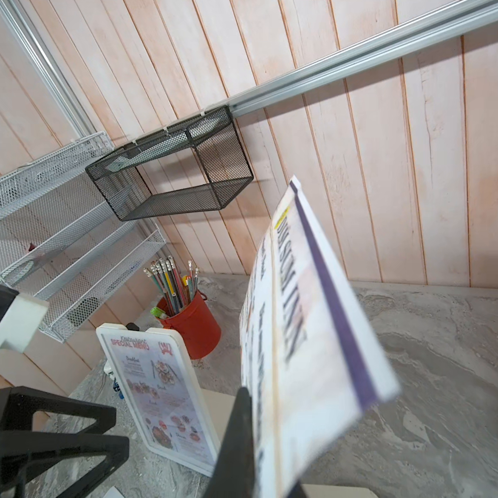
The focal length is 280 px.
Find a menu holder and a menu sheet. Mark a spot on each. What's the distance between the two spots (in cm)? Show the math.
Menu holder: pixel (148, 357), depth ≈ 37.7 cm
Menu sheet: pixel (315, 312), depth ≈ 7.1 cm
Offset in the image plane ≈ 20.2 cm
Depth offset = 37.7 - 7.1 = 30.6 cm
Total distance = sqrt(offset in the image plane^2 + depth offset^2) = sqrt(20.2^2 + 30.6^2) = 36.7 cm
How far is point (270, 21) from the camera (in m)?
0.434
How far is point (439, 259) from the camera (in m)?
0.498
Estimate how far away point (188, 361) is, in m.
0.347
